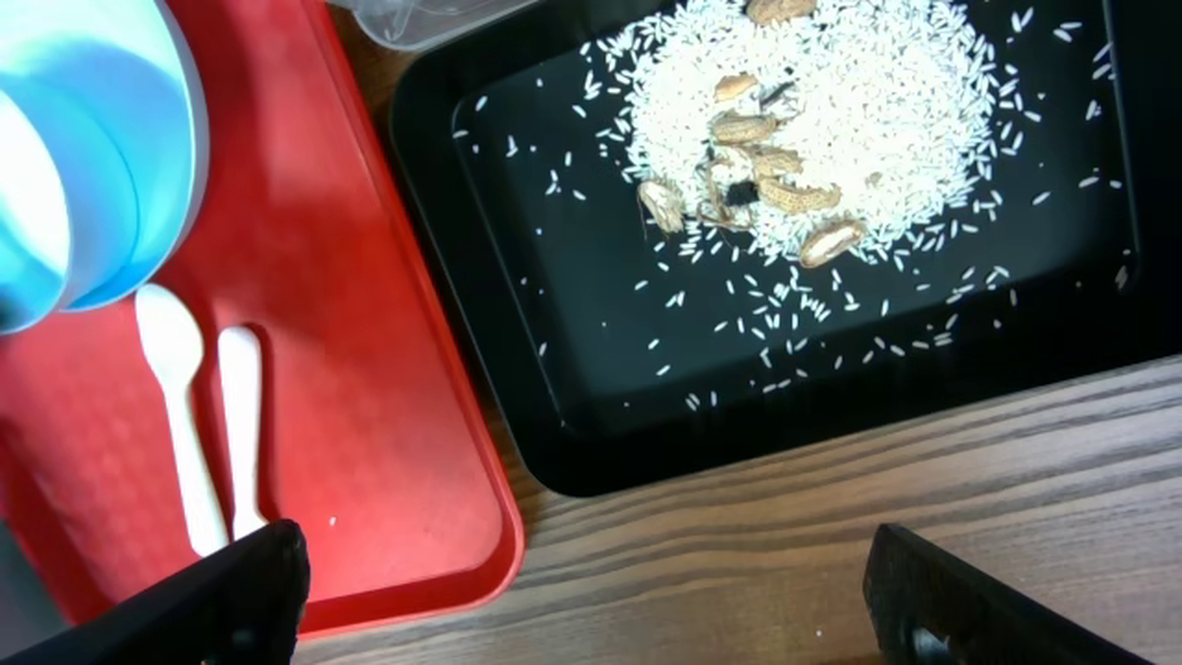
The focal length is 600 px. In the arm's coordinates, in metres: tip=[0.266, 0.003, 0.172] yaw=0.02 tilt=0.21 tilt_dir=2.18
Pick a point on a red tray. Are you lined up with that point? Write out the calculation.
Red tray: pixel (298, 265)
Spot straight below the gripper: (634, 308)
Offset right in the picture: about -0.160 m
Offset up in the picture: about 0.015 m
Picture right, in the arm's axes = (cos(yaw), sin(yaw)) = (cos(0.02), sin(0.02)) = (1.000, 0.020)
Picture up, in the arm's axes = (-sin(yaw), cos(yaw)) = (-0.020, 1.000)
Move = offset right * picture right + offset up * picture up = -0.160 * (1.000, 0.020) + 0.015 * (-0.020, 1.000) = (-0.160, 0.012) m
New position = tip + move = (0.266, 0.003) + (-0.160, 0.012) = (0.106, 0.015) m
Distance to move = sqrt((-0.160)^2 + 0.012^2) = 0.160 m
Lined up (within 0.02 m)? 0.160 >= 0.02, so no
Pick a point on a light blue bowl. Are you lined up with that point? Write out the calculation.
Light blue bowl: pixel (100, 48)
Spot straight below the gripper: (634, 308)
Offset right in the picture: about -0.238 m
Offset up in the picture: about 0.110 m
Picture right, in the arm's axes = (cos(yaw), sin(yaw)) = (cos(0.02), sin(0.02)) = (1.000, 0.020)
Picture up, in the arm's axes = (-sin(yaw), cos(yaw)) = (-0.020, 1.000)
Move = offset right * picture right + offset up * picture up = -0.238 * (1.000, 0.020) + 0.110 * (-0.020, 1.000) = (-0.240, 0.105) m
New position = tip + move = (0.266, 0.003) + (-0.240, 0.105) = (0.026, 0.108) m
Distance to move = sqrt((-0.240)^2 + 0.105^2) = 0.262 m
Lined up (within 0.02 m)? 0.262 >= 0.02, so no
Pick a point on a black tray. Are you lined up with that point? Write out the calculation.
Black tray: pixel (610, 433)
Spot straight below the gripper: (634, 308)
Offset right in the picture: about -0.009 m
Offset up in the picture: about -0.061 m
Picture right, in the arm's axes = (cos(yaw), sin(yaw)) = (cos(0.02), sin(0.02)) = (1.000, 0.020)
Picture up, in the arm's axes = (-sin(yaw), cos(yaw)) = (-0.020, 1.000)
Move = offset right * picture right + offset up * picture up = -0.009 * (1.000, 0.020) + (-0.061) * (-0.020, 1.000) = (-0.008, -0.061) m
New position = tip + move = (0.266, 0.003) + (-0.008, -0.061) = (0.258, -0.058) m
Distance to move = sqrt((-0.008)^2 + (-0.061)^2) = 0.062 m
Lined up (within 0.02 m)? 0.062 >= 0.02, so no
